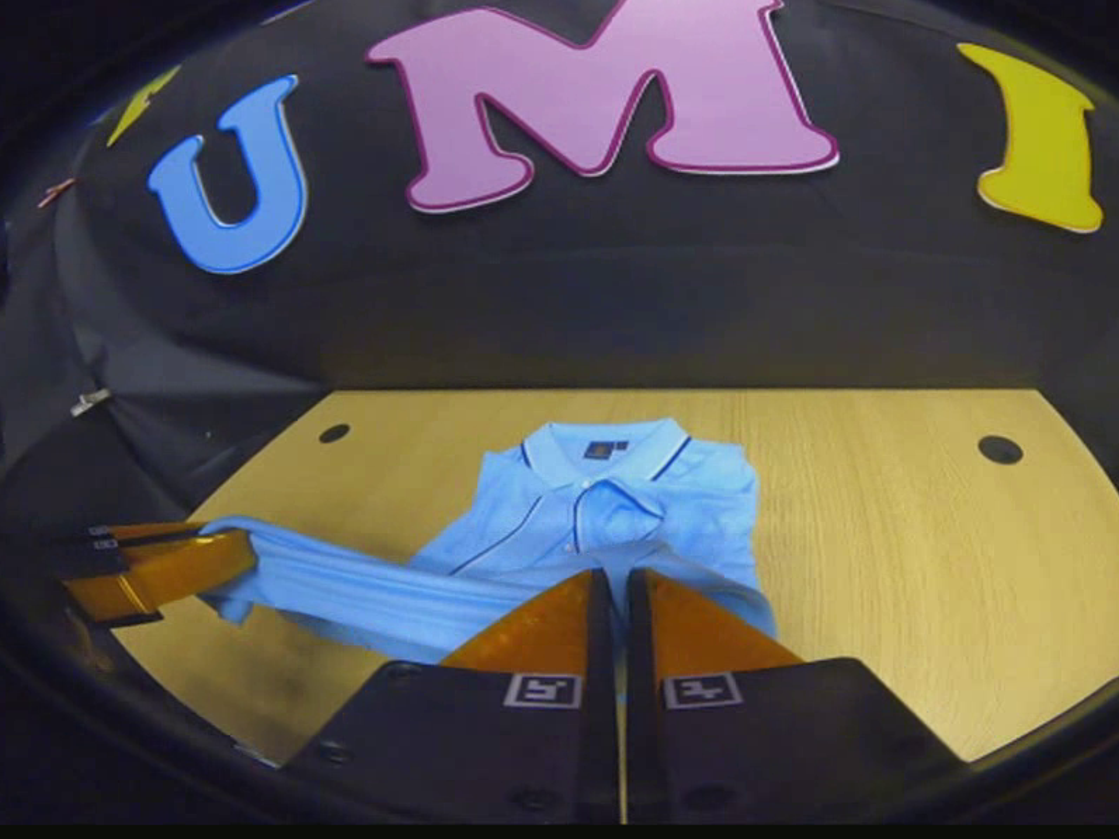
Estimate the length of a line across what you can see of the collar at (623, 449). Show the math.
Real size: about 17.7 cm
Edge pixels: (525, 457), (684, 445)
Size in the image = sqrt((684 - 525)^2 + (457 - 445)^2) = 159 px
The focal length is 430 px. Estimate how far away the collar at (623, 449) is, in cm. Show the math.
Depth = focal length * real size / size in the image = 430 * 17.7 / 159 = 47.9 cm
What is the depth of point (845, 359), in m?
0.449
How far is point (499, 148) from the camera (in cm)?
28.5
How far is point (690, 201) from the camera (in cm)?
31.8
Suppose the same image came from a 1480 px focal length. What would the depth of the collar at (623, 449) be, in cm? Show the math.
Depth = focal length * real size / size in the image = 1480 * 17.7 / 159 = 164.8 cm
